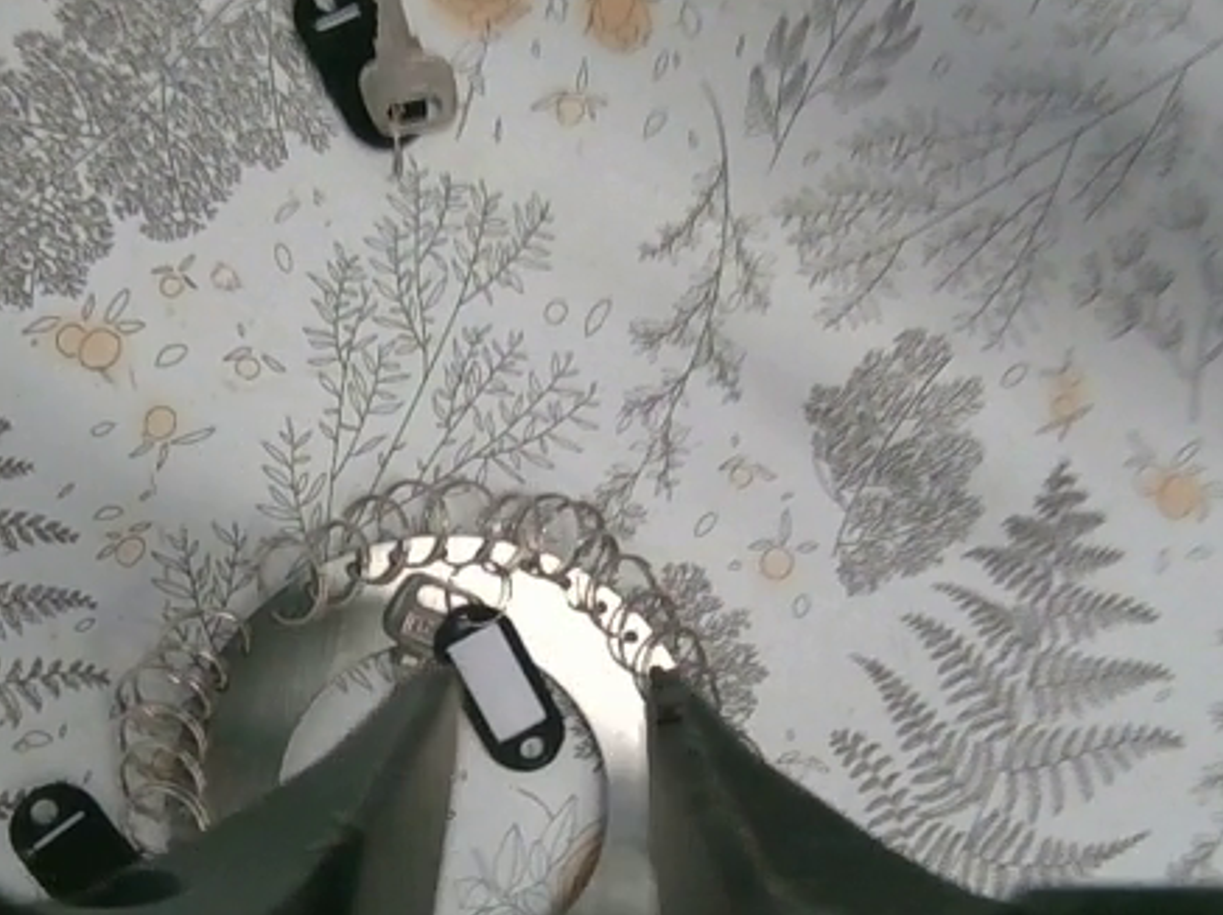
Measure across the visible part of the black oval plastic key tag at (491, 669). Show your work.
True span: about 4.6 cm
Endpoints: (462, 609), (539, 764)
Apparent span = sqrt((539 - 462)^2 + (764 - 609)^2) = 173 px
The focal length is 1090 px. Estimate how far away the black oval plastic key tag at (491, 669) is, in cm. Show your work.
Depth = focal length * true span / apparent span = 1090 * 4.6 / 173 = 29.0 cm
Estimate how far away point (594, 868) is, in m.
0.293
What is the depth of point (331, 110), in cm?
28.6
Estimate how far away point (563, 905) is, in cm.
29.3
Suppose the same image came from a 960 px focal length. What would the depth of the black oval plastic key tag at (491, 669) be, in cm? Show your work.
Depth = focal length * true span / apparent span = 960 * 4.6 / 173 = 25.5 cm
